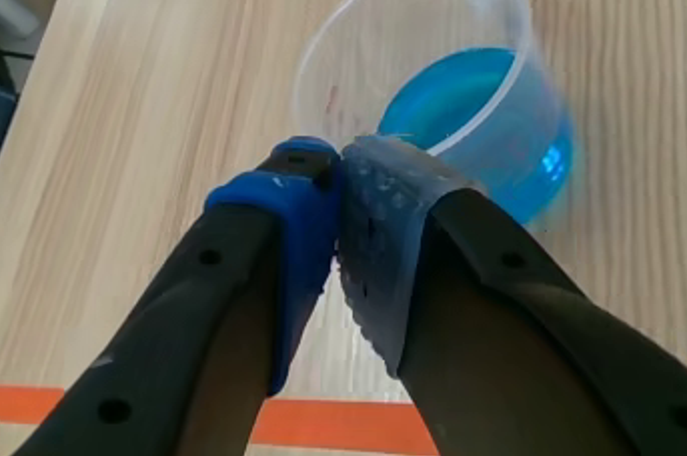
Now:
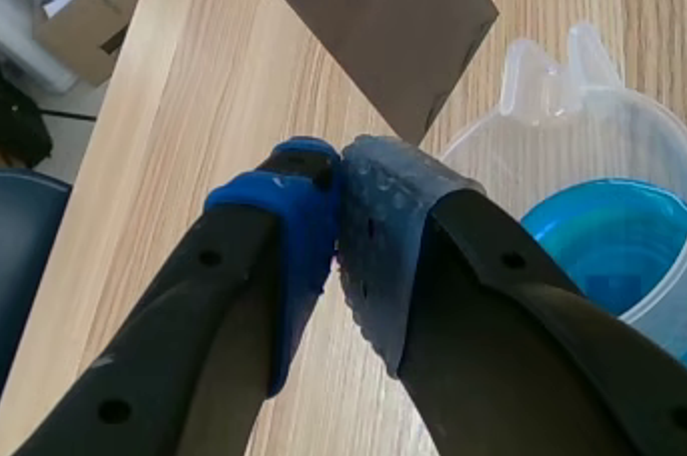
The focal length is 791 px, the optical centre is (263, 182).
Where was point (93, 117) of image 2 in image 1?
hidden
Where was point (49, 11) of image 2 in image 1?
out of view
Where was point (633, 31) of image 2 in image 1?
out of view
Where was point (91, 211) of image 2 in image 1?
[36, 115]
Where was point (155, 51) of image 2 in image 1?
out of view
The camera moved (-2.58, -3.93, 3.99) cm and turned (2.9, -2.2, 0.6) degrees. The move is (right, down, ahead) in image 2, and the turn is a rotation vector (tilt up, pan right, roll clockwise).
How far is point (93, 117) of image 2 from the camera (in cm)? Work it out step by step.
Match in image 1: hidden, so can't triangulate
Estimated depth ≈ 213.6 cm
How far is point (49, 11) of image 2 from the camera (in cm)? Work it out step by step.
Match in image 1: out of view, so can't triangulate
Estimated depth ≈ 210.0 cm
